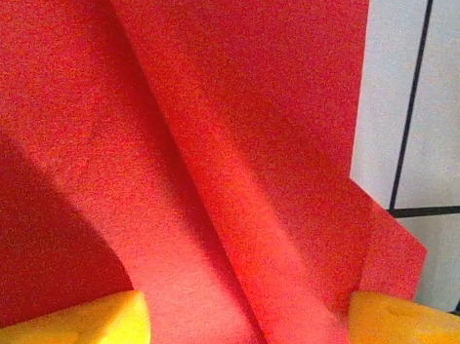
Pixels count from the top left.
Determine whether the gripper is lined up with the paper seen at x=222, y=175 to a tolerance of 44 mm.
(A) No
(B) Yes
(B) Yes
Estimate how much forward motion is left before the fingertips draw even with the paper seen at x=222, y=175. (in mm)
13 mm.
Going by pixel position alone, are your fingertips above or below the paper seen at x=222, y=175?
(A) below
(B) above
(A) below
